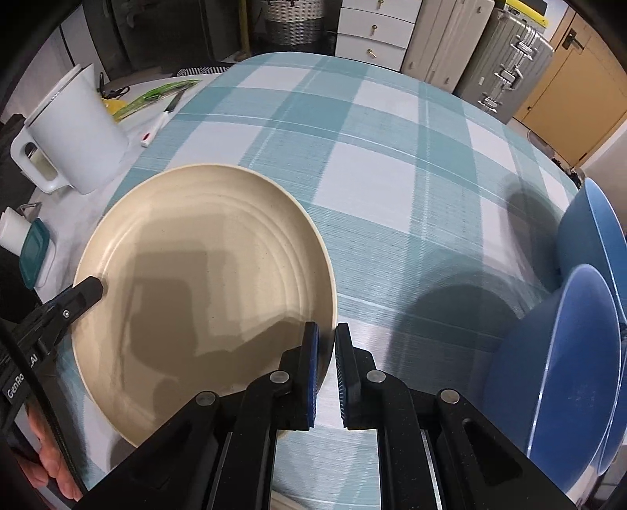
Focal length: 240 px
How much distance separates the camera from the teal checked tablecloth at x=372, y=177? 187 millimetres.
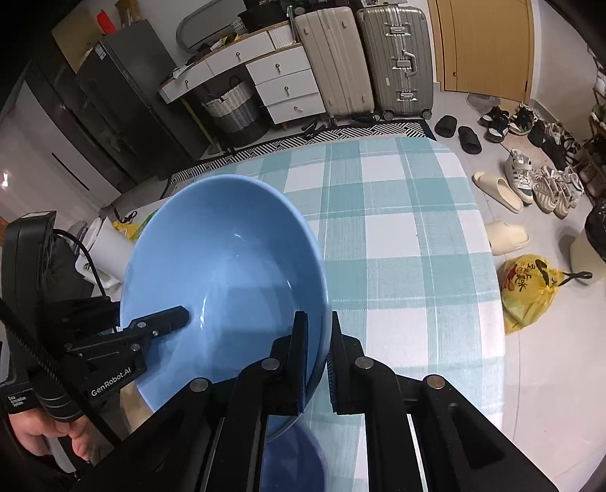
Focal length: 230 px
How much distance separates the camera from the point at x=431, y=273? 283 millimetres.
